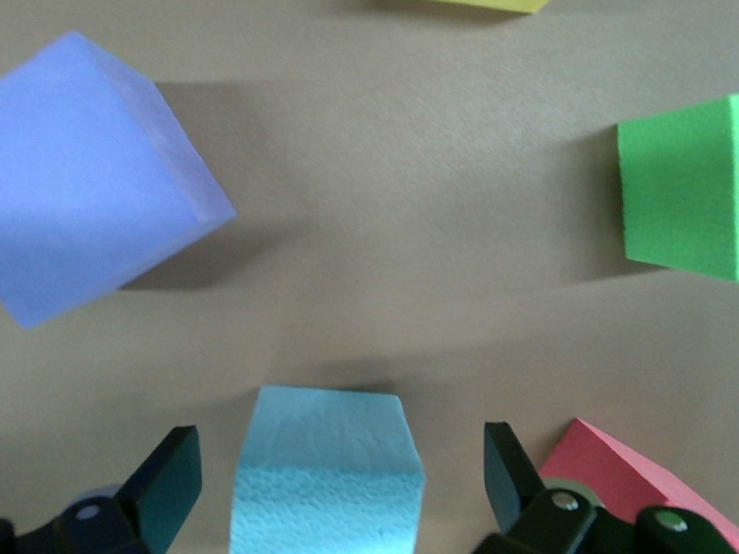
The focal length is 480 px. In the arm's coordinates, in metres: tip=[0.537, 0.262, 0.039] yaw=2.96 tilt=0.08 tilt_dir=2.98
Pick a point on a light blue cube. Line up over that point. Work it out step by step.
Light blue cube: at (325, 469)
Where the gripper would land: (341, 399)
Error right in the picture ≈ -0.006 m
Error up in the picture ≈ -0.008 m
Picture right, in the arm's axes = (cos(yaw), sin(yaw)) = (cos(2.96), sin(2.96)) = (-0.984, 0.181)
Picture up, in the arm's axes = (-sin(yaw), cos(yaw)) = (-0.181, -0.984)
Move = error right * picture right + error up * picture up = -0.006 * (-0.984, 0.181) + (-0.008) * (-0.181, -0.984) = (0.007, 0.007) m
Goal = tip + move = (0.537, 0.262) + (0.007, 0.007) = (0.544, 0.269) m
Length of the move = sqrt(0.007^2 + 0.007^2) = 0.010 m
Lined up already (within 0.02 m)? 0.010 < 0.02, so yes
